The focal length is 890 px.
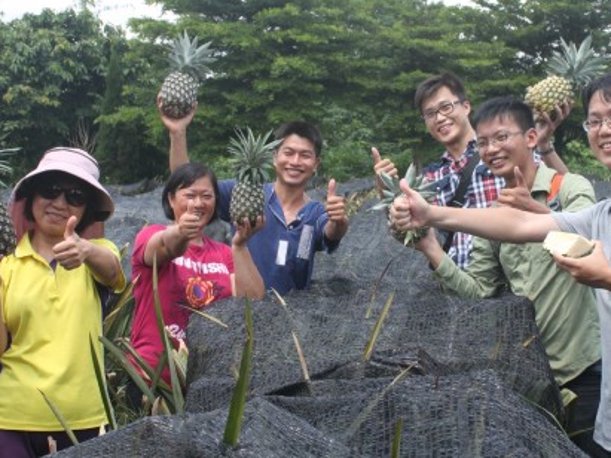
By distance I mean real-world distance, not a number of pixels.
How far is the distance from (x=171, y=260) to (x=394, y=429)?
169cm

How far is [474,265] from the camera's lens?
3.73m

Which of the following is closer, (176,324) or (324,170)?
(176,324)

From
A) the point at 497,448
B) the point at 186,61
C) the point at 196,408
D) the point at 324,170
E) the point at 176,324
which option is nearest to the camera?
the point at 497,448

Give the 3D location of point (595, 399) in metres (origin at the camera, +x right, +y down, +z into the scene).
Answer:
(1.10, 0.64, 3.30)

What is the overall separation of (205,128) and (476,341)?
16.5 m

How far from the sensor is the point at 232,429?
83.0 inches

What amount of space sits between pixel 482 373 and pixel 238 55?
17.6 meters

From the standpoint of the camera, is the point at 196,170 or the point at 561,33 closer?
the point at 196,170

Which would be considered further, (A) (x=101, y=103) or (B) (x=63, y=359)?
(A) (x=101, y=103)

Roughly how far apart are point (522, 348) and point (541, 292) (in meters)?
0.36

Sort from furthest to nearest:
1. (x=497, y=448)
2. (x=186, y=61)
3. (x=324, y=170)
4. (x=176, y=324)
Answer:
(x=324, y=170), (x=186, y=61), (x=176, y=324), (x=497, y=448)

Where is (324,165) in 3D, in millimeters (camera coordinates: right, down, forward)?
(457, -1487, 20877)

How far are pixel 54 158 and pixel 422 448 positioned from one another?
182 cm

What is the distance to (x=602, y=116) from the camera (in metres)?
2.62

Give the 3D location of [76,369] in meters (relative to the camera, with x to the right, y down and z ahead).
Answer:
(-0.82, 0.50, 3.21)

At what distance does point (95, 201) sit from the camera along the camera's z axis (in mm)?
3430

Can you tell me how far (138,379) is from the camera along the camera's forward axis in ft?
11.0

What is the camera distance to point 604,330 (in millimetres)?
2672

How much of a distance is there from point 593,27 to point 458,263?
20702mm

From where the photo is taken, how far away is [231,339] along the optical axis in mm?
3306

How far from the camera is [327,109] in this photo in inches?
836

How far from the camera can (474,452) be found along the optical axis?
2.19 metres
